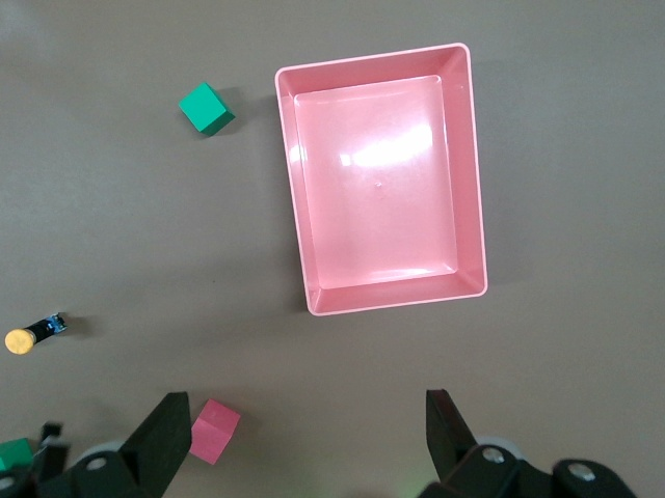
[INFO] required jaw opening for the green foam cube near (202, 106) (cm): 5.2
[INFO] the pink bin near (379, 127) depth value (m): 0.598
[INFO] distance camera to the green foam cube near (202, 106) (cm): 54.9
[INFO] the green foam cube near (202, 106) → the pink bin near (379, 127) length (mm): 254
